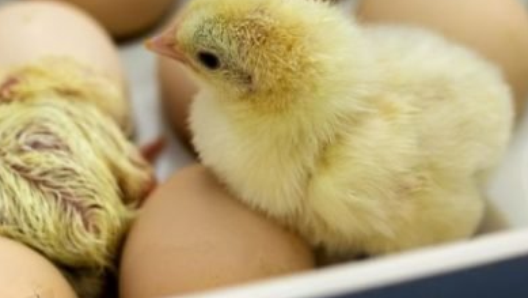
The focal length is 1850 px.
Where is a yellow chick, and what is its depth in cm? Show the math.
Location: (340, 120)
Edge pixels: (158, 36), (481, 185)
Size in the image = √((481 - 158)² + (185 - 36)²) = 356 px
Physical size ≈ 7.9 cm
Distance = focal length × physical size / size in the image = 1850 × 7.9 / 356 = 41.1 cm
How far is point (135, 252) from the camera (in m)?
0.411
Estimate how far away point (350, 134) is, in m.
0.408
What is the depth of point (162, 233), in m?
0.408
